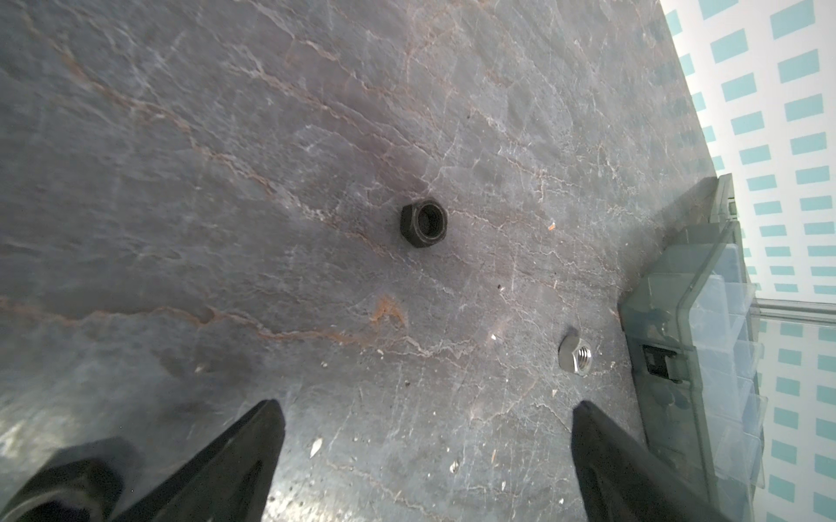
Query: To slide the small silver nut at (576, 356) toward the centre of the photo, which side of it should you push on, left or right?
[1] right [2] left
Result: 1
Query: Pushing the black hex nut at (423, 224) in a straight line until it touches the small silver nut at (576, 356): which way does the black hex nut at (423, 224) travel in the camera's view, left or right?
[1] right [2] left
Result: 1
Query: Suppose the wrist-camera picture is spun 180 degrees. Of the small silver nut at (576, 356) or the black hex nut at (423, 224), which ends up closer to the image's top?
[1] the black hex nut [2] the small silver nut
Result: 2
